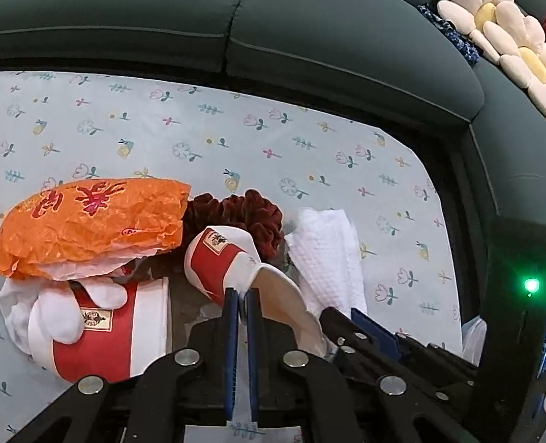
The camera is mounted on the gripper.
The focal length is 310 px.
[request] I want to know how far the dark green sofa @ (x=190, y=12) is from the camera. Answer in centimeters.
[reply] It's 52.0 cm away.
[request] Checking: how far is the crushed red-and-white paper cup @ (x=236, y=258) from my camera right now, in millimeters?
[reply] It's roughly 158 mm from the lens.
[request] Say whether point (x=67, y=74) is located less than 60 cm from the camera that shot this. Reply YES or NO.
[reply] YES
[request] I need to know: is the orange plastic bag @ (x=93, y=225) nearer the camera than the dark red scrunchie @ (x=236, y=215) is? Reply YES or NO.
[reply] YES
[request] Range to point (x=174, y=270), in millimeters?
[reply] Around 205 mm.
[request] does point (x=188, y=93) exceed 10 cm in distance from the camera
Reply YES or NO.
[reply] YES
